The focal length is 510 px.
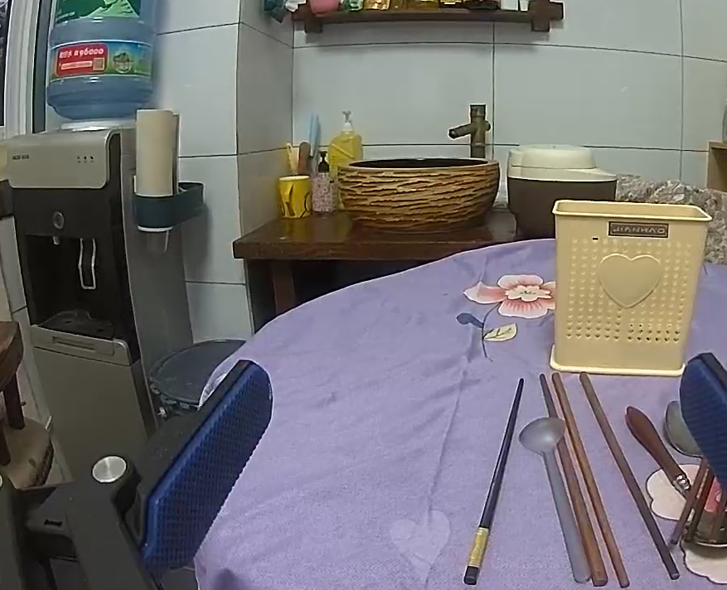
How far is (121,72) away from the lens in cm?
89.7

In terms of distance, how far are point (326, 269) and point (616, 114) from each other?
3.087ft

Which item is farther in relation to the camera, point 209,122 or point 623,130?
point 623,130

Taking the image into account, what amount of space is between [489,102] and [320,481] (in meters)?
1.267

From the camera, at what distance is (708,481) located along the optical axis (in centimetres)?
25.7

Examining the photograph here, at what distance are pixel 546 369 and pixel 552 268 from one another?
0.330m

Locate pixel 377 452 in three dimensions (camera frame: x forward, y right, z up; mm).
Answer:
(364, 7, -116)

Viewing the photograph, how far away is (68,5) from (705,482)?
122.0 cm

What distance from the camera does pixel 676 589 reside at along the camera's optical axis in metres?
0.201

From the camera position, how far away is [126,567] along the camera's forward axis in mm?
58

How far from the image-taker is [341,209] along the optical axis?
1.369 metres

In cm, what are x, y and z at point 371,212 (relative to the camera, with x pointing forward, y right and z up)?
(108.9, 1.7, 17.7)

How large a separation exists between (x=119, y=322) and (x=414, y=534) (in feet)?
2.876

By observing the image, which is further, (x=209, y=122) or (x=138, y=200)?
(x=209, y=122)

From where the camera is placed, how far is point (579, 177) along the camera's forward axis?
2.949 ft

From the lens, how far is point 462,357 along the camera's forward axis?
49.7 cm

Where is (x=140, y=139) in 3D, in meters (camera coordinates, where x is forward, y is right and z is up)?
(0.894, -0.448, 0.278)

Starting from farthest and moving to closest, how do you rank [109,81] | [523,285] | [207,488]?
[109,81], [523,285], [207,488]

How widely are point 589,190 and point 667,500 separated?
2.520 feet

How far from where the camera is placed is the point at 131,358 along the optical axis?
0.985m

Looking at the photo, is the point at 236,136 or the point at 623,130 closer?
the point at 236,136

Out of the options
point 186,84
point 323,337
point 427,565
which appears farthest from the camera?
point 186,84

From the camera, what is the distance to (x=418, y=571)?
0.254 metres
